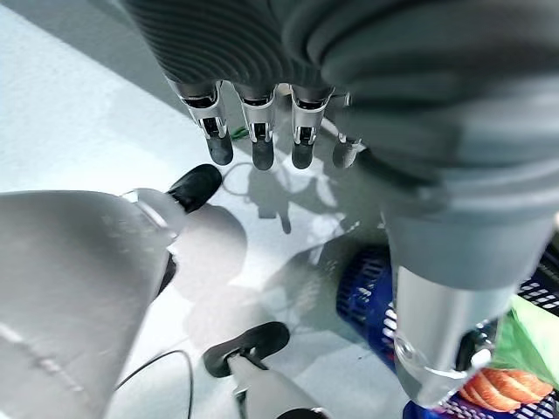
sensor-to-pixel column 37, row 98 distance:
21 inches
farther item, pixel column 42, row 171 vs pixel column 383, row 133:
Pixel column 42, row 171
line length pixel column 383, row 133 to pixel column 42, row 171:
27 inches
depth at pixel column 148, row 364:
24 inches
